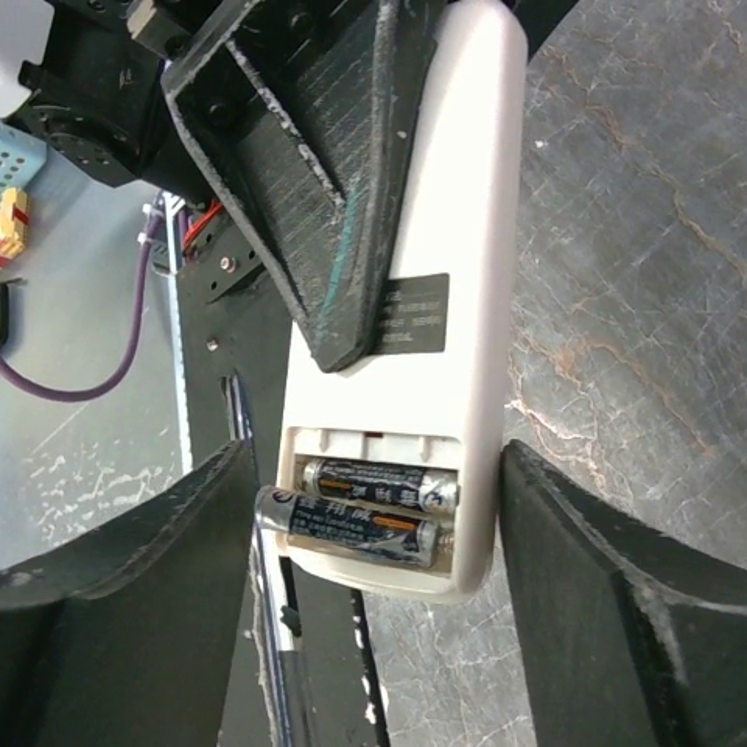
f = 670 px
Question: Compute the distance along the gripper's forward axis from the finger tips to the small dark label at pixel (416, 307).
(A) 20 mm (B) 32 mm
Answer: (A) 20 mm

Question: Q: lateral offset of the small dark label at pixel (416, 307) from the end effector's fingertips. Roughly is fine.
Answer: right by 9 mm

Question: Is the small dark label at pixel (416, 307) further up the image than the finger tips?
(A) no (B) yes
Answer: (B) yes

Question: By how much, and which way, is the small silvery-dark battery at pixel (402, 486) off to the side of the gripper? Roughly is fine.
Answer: right by 6 mm

